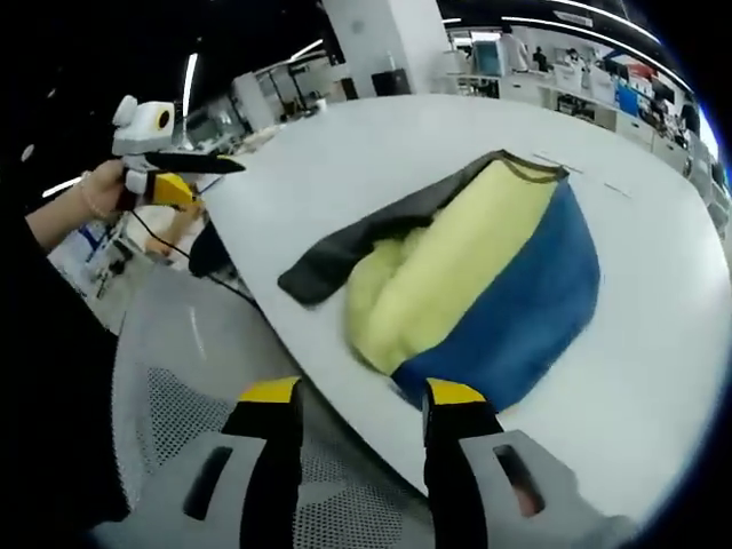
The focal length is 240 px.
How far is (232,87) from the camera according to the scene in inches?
156.59

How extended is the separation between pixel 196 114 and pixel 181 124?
0.47 m

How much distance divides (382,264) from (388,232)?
0.173 feet

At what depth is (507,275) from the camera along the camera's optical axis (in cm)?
21.6

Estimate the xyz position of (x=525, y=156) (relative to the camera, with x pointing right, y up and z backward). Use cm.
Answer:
(34.2, 25.0, -37.6)

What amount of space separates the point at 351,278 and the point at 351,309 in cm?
3.9

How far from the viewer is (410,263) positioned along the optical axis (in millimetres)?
227

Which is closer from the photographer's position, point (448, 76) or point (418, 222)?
point (418, 222)

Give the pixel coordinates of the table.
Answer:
(675,343)

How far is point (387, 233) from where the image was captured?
29.5 cm

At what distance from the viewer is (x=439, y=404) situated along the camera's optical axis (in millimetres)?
77

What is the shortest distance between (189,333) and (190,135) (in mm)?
6755

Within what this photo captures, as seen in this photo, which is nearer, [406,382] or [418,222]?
[406,382]

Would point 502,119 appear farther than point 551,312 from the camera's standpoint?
Yes

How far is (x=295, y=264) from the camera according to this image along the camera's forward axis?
33.4 centimetres

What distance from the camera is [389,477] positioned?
0.473 feet

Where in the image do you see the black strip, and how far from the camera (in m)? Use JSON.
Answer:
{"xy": [366, 235], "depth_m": 0.301}

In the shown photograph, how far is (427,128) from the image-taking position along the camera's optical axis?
0.58 metres

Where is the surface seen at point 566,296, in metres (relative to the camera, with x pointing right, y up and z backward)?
(0.194, -0.020, -0.169)
